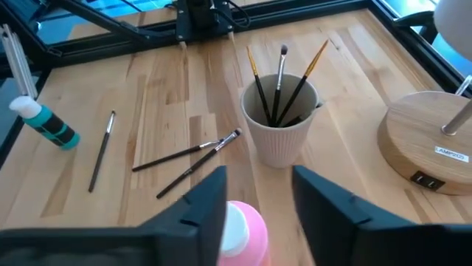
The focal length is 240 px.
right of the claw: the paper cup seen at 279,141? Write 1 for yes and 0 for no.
1

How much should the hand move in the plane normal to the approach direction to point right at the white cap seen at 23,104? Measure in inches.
12.1 inches left, 0.8 inches down

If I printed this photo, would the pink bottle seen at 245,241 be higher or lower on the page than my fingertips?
lower

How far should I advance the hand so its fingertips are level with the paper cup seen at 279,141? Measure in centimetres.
14.0 centimetres

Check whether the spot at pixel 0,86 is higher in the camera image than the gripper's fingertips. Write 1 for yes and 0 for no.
1

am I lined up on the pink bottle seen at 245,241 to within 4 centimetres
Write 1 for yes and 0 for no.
0

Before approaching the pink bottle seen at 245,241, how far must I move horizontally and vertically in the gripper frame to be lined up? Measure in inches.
0.3 inches left, 2.1 inches down

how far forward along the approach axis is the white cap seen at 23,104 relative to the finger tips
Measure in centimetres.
21.8 centimetres

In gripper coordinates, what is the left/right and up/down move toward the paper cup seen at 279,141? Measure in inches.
1.2 inches right, 1.7 inches down

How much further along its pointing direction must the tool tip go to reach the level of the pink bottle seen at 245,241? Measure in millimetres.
13 millimetres

